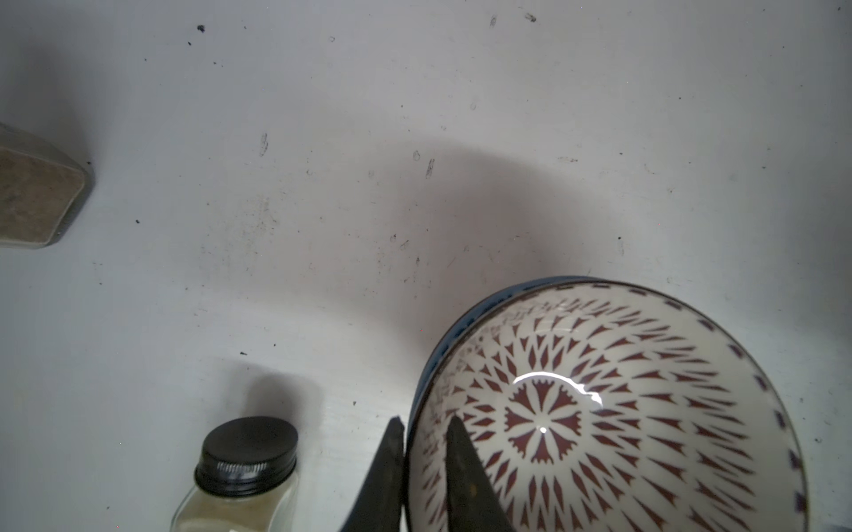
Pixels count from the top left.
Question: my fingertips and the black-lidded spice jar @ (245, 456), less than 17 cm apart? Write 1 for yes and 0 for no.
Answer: 1

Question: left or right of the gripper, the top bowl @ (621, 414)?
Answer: Hmm, right.

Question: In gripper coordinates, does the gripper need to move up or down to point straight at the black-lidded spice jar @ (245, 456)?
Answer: Go down.

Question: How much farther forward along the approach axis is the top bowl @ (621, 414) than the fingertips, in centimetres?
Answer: Close to 2 cm.

